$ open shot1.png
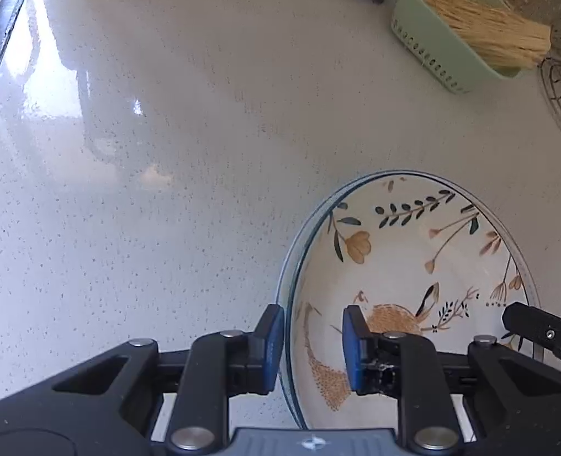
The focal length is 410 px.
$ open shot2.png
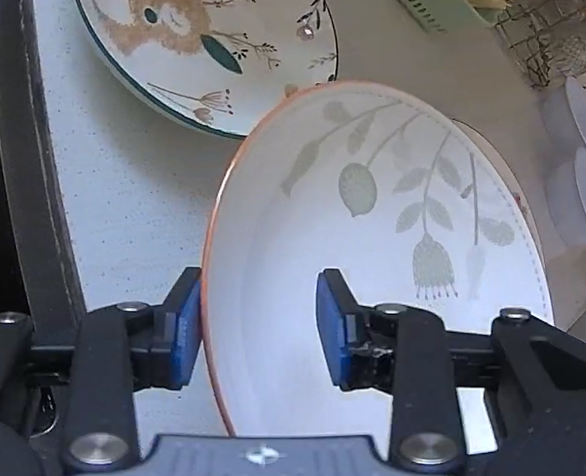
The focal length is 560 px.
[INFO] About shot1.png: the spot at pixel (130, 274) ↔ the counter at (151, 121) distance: 9.7 cm
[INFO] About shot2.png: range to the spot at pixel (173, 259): 26.8 cm
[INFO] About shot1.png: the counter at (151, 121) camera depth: 24.7 cm
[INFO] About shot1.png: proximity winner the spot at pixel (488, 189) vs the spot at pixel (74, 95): the spot at pixel (74, 95)
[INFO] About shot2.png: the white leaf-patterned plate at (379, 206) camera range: 21.8 cm
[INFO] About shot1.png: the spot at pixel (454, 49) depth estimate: 29.1 cm
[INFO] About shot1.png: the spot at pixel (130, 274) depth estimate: 21.7 cm
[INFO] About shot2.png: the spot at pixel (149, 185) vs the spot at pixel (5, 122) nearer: the spot at pixel (5, 122)
